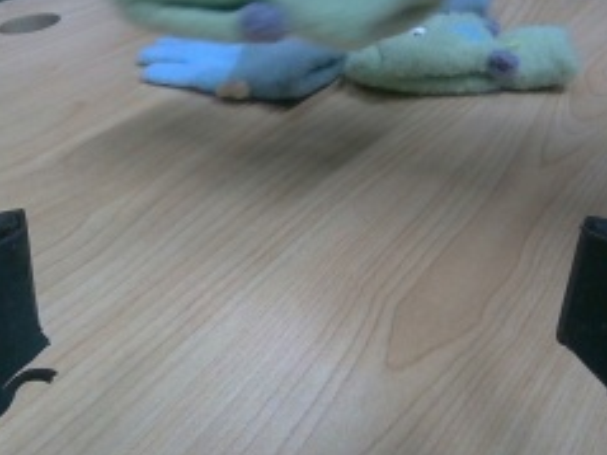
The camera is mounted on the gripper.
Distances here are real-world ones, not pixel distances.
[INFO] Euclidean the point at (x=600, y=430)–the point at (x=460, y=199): 3.9 in
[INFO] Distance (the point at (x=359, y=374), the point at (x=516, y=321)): 2.1 in
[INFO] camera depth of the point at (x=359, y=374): 6.1 in
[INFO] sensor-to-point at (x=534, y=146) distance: 9.8 in
